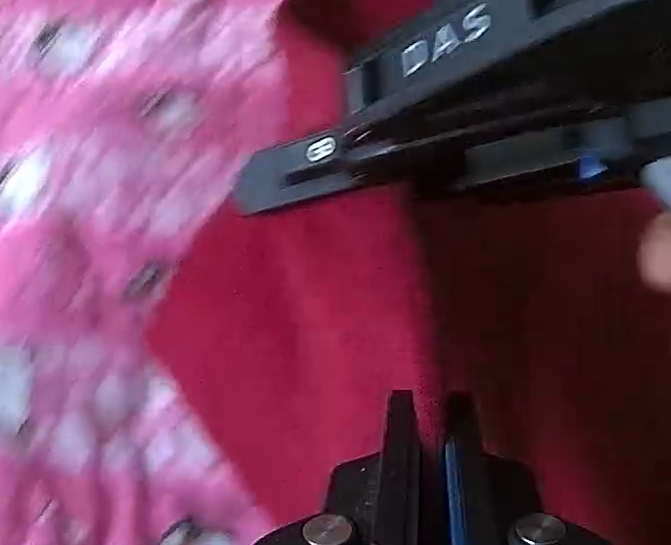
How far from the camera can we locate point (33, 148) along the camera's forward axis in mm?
357

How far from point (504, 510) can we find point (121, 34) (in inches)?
17.23

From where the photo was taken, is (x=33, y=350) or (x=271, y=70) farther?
(x=271, y=70)

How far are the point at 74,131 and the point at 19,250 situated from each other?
92 millimetres

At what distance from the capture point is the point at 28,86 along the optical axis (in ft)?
1.31

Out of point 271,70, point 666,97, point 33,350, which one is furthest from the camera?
point 271,70

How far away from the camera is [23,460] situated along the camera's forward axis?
24.8cm

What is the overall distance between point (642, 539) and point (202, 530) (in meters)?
0.18

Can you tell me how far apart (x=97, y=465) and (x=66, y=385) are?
1.68 inches

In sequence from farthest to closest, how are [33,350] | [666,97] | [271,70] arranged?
[271,70]
[33,350]
[666,97]

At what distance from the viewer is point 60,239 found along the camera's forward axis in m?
0.32

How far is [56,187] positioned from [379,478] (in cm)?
30.8

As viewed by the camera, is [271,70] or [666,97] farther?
[271,70]

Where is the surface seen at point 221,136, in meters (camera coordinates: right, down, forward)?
(-0.075, -0.086, 0.389)

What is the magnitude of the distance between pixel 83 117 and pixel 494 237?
0.30 metres

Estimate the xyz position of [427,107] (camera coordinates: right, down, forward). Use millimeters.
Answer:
(15, -28, 103)

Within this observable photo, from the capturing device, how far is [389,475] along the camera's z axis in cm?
9.5

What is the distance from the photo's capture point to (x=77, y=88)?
1.292 ft

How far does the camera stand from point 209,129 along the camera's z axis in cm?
38.9

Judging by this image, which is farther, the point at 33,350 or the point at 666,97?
the point at 33,350

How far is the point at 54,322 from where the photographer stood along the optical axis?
0.961ft

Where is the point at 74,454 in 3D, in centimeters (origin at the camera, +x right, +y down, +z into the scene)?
(-12.2, 8.2, 25.9)

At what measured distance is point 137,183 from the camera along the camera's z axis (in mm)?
353
